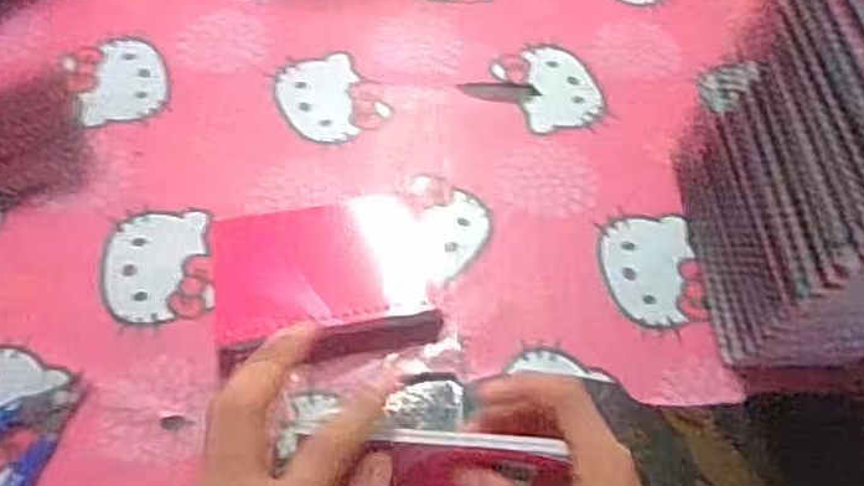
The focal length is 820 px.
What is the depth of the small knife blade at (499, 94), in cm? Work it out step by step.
Edges: (458, 90), (538, 93)
Actual span ~ 6.0 cm
Span in the image = sqrt((538 - 458)**2 + (93 - 90)**2) = 80 px
Depth = focal length * actual span / span in the image = 820 * 6.0 / 80 = 61.5 cm
